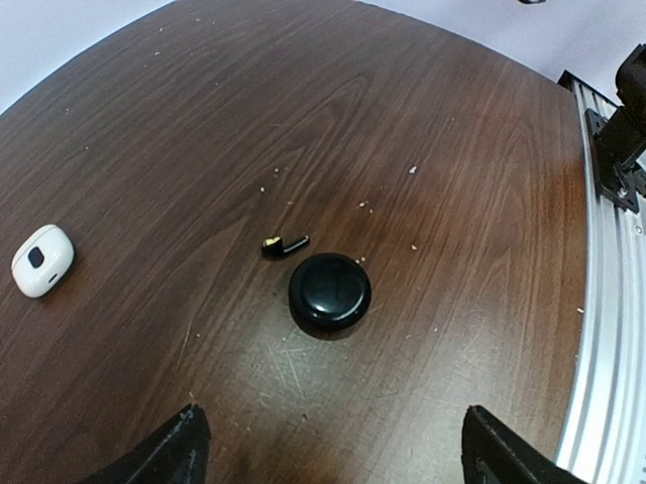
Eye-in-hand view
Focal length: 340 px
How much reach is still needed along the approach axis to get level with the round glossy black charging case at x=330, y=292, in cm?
10.7 centimetres.
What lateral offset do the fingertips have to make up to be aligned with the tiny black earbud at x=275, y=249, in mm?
39 millimetres left.
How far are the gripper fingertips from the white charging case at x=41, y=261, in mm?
223 millimetres.
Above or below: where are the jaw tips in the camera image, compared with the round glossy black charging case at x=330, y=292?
Below.
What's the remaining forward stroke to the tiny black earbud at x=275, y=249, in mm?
135 millimetres.
